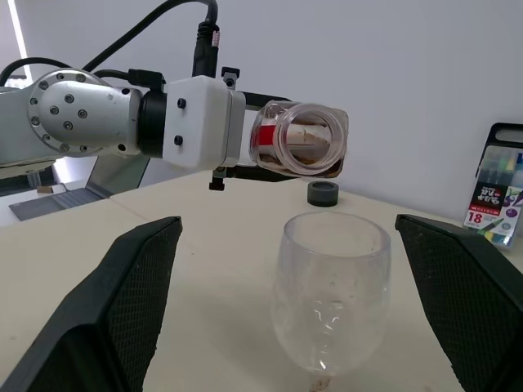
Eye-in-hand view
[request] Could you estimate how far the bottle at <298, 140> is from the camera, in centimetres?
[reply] Around 17.6 cm.
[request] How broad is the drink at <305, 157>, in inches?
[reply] Around 2.2 in.
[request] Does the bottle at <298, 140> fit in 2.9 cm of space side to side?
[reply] No.
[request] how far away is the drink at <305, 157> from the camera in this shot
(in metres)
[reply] Around 0.179 m.
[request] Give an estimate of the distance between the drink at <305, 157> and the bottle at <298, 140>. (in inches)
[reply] Around 0.4 in.
